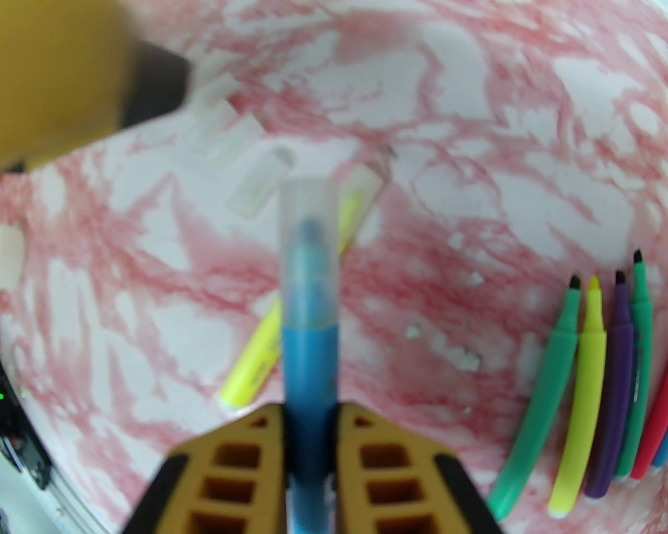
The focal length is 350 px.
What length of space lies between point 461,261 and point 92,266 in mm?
237

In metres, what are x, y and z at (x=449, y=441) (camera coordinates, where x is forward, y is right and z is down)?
(0.131, 0.062, 0.086)

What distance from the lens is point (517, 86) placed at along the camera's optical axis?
15.1cm

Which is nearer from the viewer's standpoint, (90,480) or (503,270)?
(503,270)

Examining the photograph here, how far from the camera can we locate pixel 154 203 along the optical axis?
205 mm

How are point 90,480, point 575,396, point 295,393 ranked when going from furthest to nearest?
point 90,480 → point 575,396 → point 295,393

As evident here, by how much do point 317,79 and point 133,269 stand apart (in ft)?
0.534

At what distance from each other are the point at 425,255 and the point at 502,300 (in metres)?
0.042

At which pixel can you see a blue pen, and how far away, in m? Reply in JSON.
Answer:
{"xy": [308, 360], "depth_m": 0.079}

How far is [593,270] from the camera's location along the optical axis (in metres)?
0.124

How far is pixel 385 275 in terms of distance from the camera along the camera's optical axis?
6.12 inches

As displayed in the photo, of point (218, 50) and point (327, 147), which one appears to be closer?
point (327, 147)

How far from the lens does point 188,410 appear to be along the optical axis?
17.1 cm

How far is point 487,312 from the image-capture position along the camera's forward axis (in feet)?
0.454

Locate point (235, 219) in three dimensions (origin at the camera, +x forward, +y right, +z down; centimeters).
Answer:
(18.4, -4.1, -1.8)

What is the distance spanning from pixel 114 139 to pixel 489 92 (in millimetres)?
268

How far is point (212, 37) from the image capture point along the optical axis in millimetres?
227

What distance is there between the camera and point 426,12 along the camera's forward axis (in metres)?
0.176
